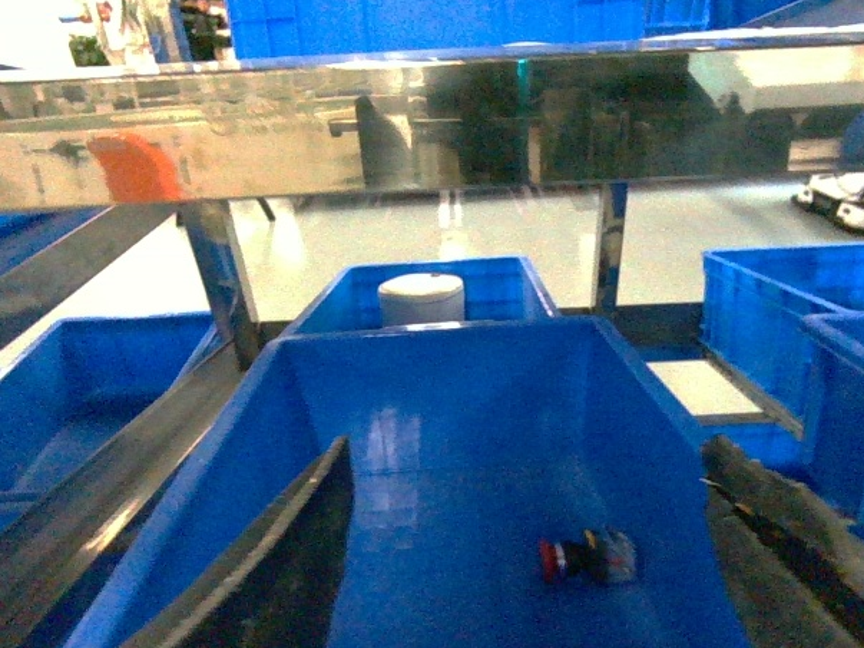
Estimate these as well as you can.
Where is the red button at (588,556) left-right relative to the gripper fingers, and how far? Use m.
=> 0.095 m right
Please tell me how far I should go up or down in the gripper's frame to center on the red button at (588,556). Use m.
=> 0.345 m down
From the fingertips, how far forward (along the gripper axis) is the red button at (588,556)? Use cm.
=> About 26.4 cm
